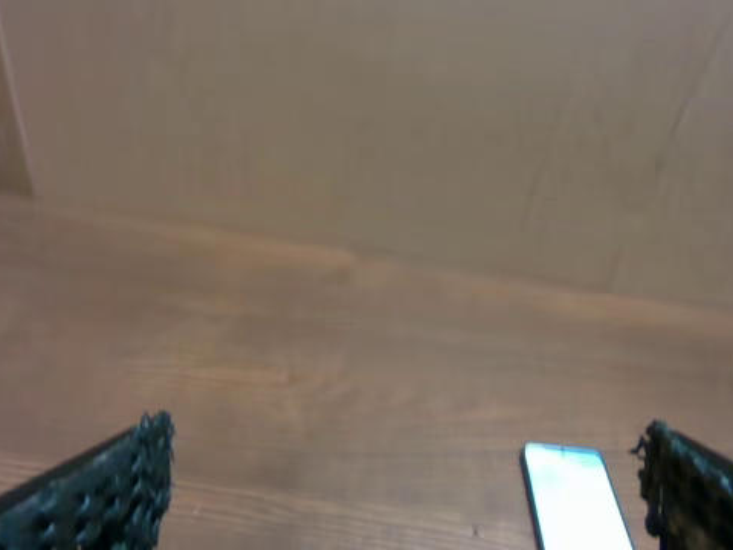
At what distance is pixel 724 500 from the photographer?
0.068m

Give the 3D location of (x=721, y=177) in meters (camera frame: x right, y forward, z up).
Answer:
(0.449, 0.585, 0.123)

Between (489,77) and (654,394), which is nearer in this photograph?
(654,394)

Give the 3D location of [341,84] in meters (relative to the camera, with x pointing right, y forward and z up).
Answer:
(-0.028, 0.587, 0.223)

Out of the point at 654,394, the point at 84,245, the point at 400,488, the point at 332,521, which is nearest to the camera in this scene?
the point at 332,521

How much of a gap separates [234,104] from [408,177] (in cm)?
22.9

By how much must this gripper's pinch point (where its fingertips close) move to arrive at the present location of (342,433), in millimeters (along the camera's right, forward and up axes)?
(-28, 346, -106)

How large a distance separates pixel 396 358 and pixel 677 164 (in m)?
0.426

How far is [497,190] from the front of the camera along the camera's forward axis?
0.630 meters

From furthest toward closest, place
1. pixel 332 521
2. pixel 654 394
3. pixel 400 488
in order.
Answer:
pixel 654 394, pixel 400 488, pixel 332 521

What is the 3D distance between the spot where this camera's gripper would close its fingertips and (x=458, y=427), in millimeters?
386

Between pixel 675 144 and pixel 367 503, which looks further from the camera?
pixel 675 144

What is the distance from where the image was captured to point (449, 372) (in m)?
0.516

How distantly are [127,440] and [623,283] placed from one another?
0.718 m

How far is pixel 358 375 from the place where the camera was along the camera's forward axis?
0.502m

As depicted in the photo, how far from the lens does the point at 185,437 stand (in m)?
0.424

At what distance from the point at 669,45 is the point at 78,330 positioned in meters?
0.693

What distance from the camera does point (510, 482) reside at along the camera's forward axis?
16.26 inches

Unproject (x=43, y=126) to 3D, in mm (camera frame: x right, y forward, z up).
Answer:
(-404, 659, 187)

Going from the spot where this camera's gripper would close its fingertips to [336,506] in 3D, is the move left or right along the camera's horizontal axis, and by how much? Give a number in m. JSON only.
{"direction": "left", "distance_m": 0.030}

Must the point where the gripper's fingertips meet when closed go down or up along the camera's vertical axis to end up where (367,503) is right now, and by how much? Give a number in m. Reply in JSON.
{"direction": "down", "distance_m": 0.145}

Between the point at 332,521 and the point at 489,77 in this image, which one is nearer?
the point at 332,521

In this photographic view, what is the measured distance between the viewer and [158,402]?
451 millimetres

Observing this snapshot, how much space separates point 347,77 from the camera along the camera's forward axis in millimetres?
582

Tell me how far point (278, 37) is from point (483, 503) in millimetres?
523

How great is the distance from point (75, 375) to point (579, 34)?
613 mm

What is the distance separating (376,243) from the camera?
0.689 metres
